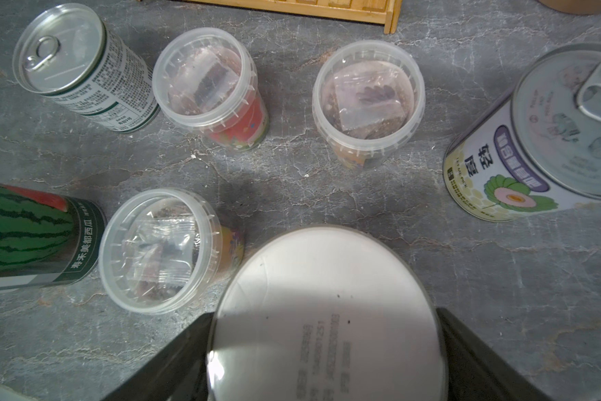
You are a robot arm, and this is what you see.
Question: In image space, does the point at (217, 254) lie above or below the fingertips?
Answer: above

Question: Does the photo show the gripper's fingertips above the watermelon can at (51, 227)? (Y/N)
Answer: N

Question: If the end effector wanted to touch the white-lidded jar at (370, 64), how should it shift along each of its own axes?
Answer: right: 29 millimeters, up: 94 millimeters and forward: 107 millimeters

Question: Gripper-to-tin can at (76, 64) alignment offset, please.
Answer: left: 193 millimeters and up: 95 millimeters

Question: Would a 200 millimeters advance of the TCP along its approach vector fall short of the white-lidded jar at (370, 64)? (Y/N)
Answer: N

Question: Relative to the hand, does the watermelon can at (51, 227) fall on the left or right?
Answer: left

